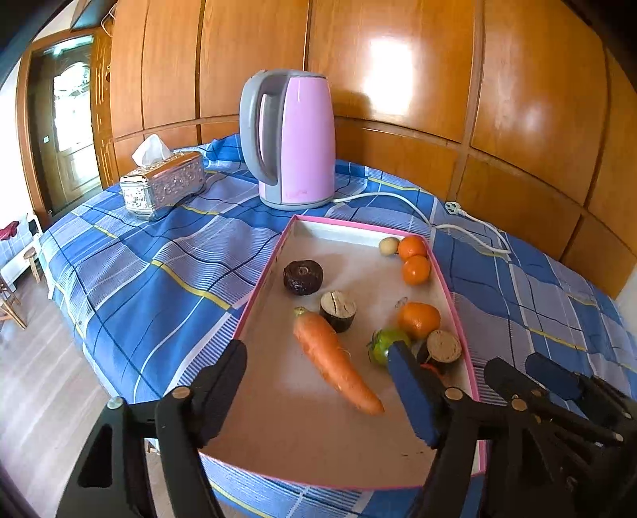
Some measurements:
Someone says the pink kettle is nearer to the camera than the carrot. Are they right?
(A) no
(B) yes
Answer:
A
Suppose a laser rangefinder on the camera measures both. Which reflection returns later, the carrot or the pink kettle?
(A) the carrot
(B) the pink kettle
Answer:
B
